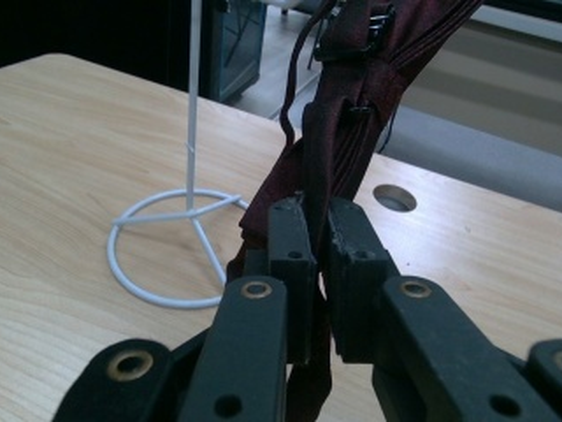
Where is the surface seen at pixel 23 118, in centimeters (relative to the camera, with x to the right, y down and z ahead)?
(-29.4, -10.6, 43.4)

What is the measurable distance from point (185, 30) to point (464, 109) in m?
1.031

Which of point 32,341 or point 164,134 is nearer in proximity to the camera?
point 32,341

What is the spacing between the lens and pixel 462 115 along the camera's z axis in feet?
4.448

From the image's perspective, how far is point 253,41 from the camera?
6.772ft

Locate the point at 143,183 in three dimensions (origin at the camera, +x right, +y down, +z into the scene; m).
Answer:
(-0.136, -0.027, 0.377)

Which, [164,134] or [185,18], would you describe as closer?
[164,134]

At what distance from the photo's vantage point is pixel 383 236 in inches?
14.57

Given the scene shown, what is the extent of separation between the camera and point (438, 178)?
0.469m

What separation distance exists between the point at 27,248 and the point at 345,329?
0.302 metres

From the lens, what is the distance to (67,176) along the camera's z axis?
0.368m

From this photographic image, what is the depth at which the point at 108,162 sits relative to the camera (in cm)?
39.3

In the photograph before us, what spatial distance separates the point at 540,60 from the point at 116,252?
4.492ft

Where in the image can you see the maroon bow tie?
[359,106]

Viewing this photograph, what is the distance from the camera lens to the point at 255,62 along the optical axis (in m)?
2.173

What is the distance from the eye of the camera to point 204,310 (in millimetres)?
277

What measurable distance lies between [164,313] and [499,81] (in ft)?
4.472
